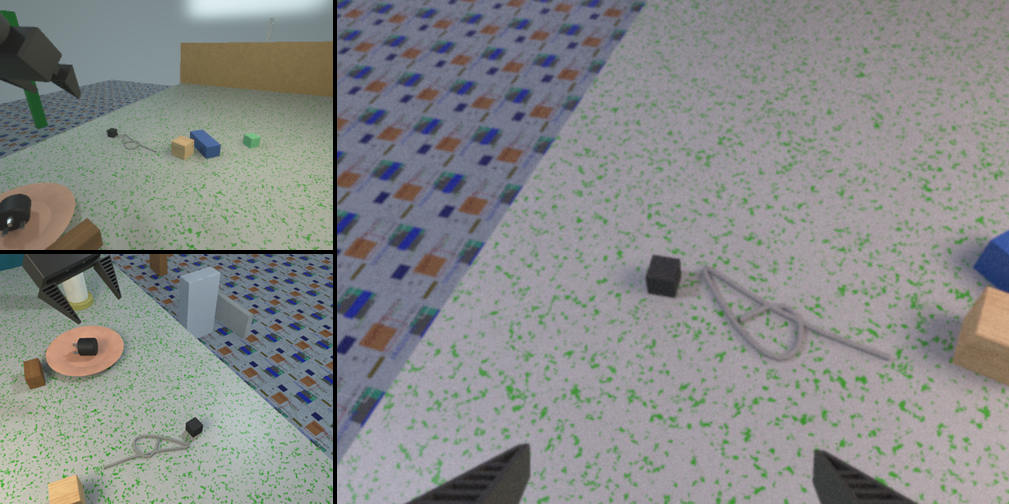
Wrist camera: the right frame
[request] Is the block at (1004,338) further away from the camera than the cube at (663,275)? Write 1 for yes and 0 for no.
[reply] 0
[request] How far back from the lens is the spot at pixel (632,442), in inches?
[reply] 14.8
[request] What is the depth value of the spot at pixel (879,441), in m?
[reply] 0.368
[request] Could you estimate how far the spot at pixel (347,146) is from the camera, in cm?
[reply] 194.4
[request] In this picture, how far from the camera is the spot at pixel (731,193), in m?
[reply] 0.526
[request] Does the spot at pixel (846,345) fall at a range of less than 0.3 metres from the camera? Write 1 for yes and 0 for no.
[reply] 0
